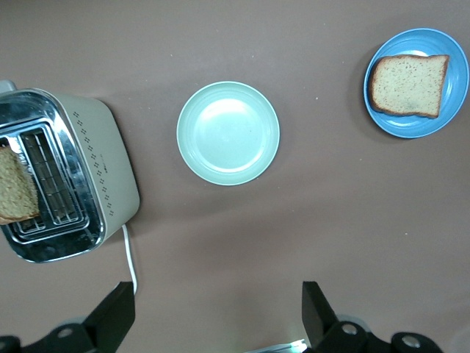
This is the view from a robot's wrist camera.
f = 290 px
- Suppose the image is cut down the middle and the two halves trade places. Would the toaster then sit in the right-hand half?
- Yes.
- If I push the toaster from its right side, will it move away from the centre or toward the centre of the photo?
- Away from the centre.
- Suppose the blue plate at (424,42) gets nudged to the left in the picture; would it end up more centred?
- Yes.
